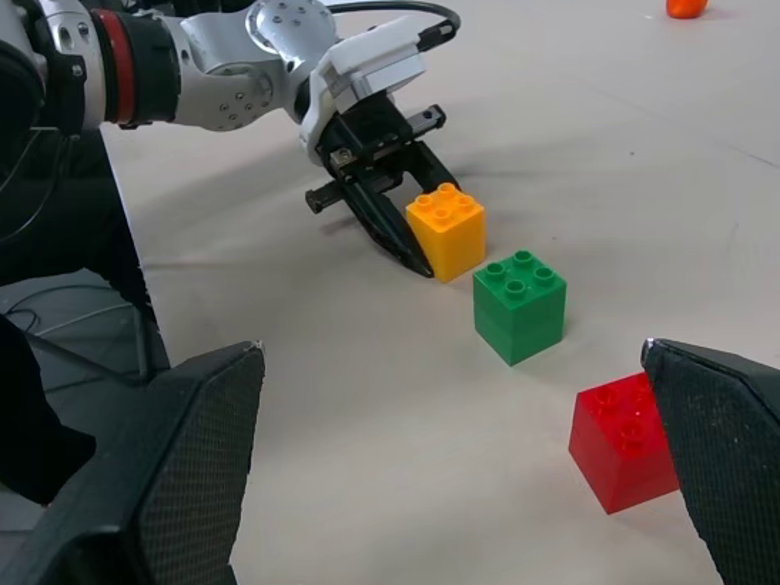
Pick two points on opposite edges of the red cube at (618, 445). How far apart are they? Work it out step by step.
Actual size ≈ 4.5 cm
Edges: (599, 385), (638, 505)
Apparent size = sqrt((638 - 599)^2 + (505 - 385)^2) = 126 px
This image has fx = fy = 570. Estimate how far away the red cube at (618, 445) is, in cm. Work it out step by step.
Depth = focal length * actual size / apparent size = 570 * 4.5 / 126 = 20.4 cm
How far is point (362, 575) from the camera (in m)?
0.195
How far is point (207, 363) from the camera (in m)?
0.083
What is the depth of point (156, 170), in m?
0.451
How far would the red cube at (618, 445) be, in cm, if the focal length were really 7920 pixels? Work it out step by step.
Depth = focal length * actual size / apparent size = 7920 * 4.5 / 126 = 282.9 cm
